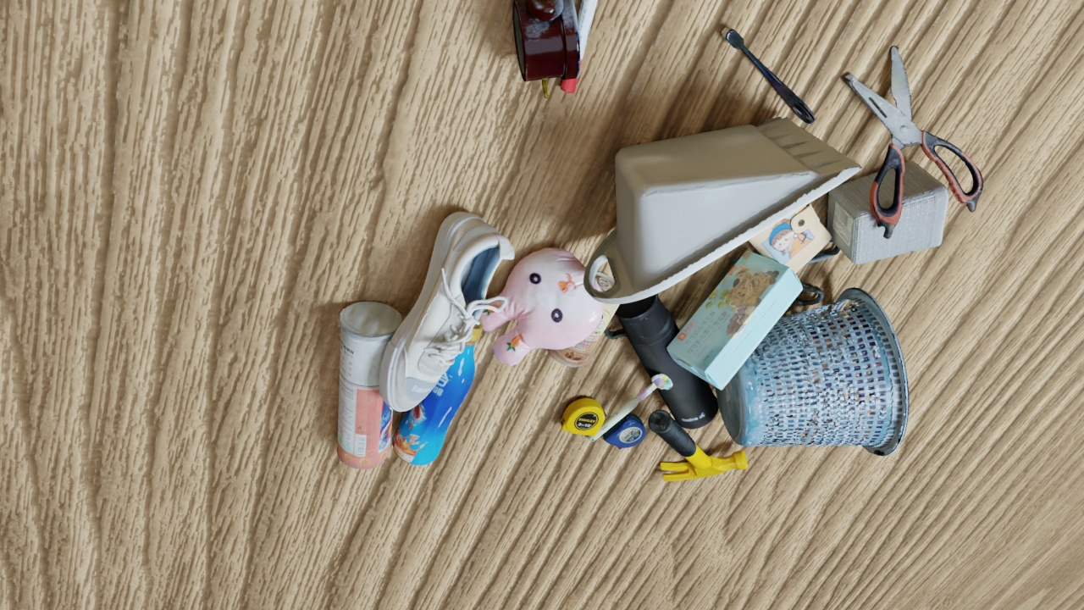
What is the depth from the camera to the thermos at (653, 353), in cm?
105.8
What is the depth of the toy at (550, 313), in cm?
93.0
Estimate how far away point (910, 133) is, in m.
0.902
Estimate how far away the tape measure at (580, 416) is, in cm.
110.2
